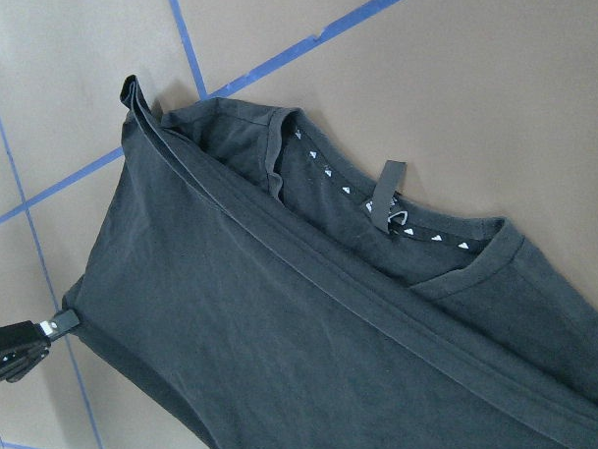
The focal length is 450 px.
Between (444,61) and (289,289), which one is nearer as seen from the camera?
(444,61)

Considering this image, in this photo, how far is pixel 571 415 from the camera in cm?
27.7

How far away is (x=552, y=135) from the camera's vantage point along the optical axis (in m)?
0.27

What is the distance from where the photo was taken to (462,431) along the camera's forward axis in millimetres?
323

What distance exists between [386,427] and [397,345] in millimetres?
73

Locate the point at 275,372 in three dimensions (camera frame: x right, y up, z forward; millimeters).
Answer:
(-22, -136, 416)

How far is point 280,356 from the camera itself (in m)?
0.41

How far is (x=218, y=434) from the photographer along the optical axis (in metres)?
0.47

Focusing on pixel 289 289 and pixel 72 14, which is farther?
pixel 72 14

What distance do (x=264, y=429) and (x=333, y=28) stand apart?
36.2 centimetres

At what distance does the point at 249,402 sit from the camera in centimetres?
44.3

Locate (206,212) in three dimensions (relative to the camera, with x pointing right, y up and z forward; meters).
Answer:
(-0.086, 0.011, 0.424)

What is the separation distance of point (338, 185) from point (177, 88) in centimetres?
18.8

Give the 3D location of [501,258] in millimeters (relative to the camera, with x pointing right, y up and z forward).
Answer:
(131, -22, 294)

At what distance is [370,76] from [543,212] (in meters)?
0.15

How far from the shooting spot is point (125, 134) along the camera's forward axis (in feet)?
1.51

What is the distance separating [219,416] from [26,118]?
0.44 metres

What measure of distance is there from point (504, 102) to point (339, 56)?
12.1 centimetres

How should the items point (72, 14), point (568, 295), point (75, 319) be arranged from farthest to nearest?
point (75, 319) → point (72, 14) → point (568, 295)

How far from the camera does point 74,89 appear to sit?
0.52 metres

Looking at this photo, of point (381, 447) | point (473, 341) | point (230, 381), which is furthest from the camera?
point (230, 381)

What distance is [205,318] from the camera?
0.46 metres

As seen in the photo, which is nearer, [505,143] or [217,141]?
[505,143]
